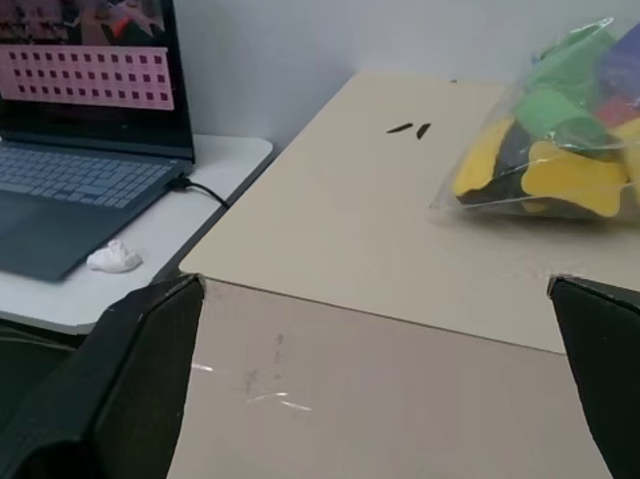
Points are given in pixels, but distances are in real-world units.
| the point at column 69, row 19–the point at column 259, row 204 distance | 420 mm |
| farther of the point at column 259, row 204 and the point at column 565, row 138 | The point at column 259, row 204 |
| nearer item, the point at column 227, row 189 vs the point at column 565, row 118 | The point at column 565, row 118 |
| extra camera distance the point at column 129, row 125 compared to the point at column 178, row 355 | 567 mm |
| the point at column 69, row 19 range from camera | 636 mm |
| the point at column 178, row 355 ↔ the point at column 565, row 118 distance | 326 mm |
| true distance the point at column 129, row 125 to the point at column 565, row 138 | 515 mm |
